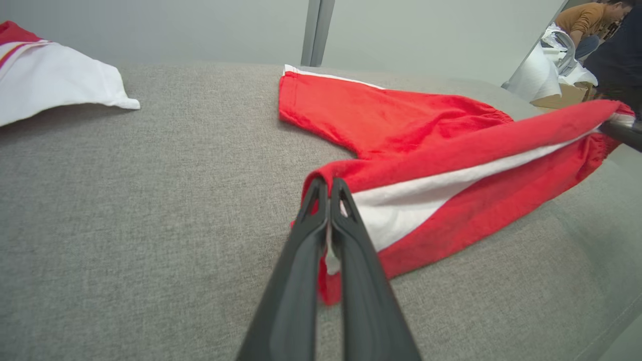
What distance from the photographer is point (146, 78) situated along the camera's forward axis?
0.852 feet

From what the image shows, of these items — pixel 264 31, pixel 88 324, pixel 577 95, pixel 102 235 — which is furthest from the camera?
pixel 577 95

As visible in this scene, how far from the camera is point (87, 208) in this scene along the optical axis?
0.151 m

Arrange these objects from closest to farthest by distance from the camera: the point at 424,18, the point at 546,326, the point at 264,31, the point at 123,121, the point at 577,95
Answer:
the point at 546,326 → the point at 123,121 → the point at 264,31 → the point at 424,18 → the point at 577,95

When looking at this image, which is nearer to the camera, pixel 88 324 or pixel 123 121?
pixel 88 324

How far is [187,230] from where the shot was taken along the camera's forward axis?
0.157 meters

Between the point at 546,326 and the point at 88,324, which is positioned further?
the point at 546,326

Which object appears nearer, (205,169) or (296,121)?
(205,169)

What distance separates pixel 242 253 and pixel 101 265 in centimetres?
7.8

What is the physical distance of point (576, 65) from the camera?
1.015 m

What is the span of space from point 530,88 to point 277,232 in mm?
1258

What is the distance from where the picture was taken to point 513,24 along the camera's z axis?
2.710 feet

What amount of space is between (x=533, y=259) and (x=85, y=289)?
1.065 feet

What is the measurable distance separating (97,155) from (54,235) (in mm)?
68

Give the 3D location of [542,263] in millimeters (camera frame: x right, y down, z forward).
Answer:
(196, 79, 205)

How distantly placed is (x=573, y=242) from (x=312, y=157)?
0.273 metres

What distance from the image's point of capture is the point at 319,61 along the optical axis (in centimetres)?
72.6

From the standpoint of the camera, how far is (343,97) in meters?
0.319

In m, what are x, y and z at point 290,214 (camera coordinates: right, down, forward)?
(-0.022, 0.031, 0.182)

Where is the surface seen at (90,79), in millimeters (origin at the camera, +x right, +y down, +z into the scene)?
(-208, -85, 209)

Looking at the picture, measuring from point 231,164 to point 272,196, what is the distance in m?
0.047

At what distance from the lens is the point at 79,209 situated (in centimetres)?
14.9

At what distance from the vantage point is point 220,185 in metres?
0.186
